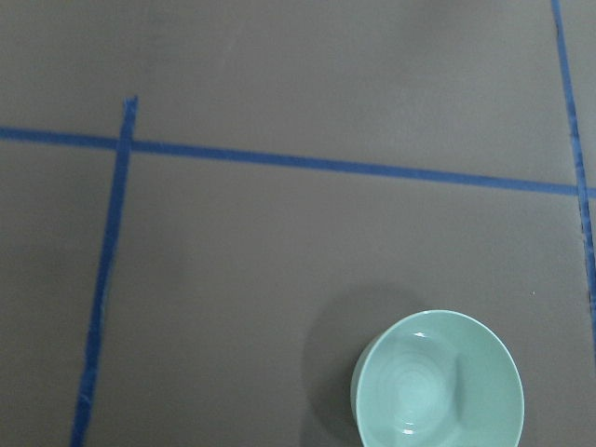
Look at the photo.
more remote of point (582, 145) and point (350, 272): Point (582, 145)
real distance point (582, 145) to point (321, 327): 30.3 centimetres
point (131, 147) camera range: 31.9 centimetres
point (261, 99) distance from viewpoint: 34.8 centimetres
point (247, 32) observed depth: 35.8 centimetres
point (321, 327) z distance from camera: 32.0 centimetres
